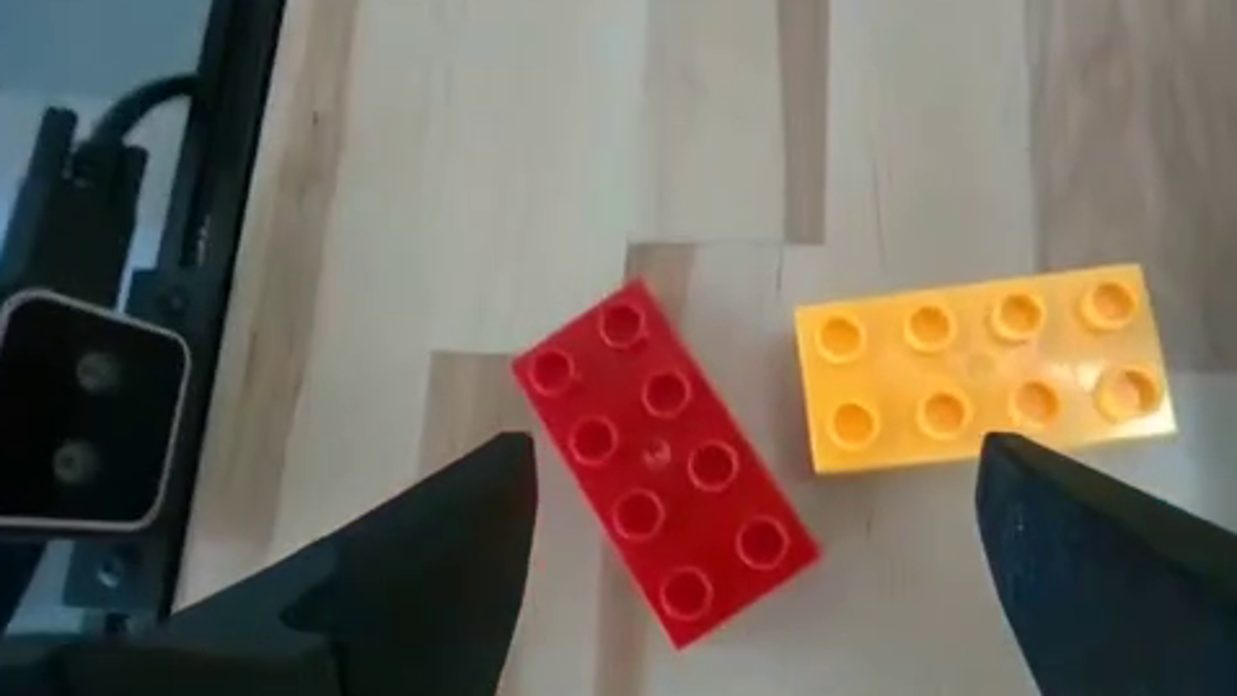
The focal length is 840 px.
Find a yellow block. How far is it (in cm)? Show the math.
Location: (987, 363)
Opposite edges: (804, 394), (1161, 348)
Apparent size = sqrt((1161 - 804)^2 + (394 - 348)^2) = 360 px
Real size: about 6.1 cm
Depth = focal length * real size / apparent size = 840 * 6.1 / 360 = 14.2 cm
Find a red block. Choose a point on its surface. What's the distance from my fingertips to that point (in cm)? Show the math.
Where the fingertips would meet: at (764, 470), depth: about 10.9 cm
Red block: at (671, 461), depth: about 14.8 cm
Ahead = object depth - fingertip depth = 14.8 - 10.9 = 3.9 cm
Right of the fingertips: about -1.3 cm
Down from the fingertips: about 0.5 cm
Distance = sqrt(ahead^2 + right^2 + down^2) = sqrt(3.9^2 + (-1.3)^2 + 0.5^2) = 4.1 cm
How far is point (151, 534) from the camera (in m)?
0.180
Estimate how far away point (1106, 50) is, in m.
0.176
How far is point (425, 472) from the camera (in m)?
0.178
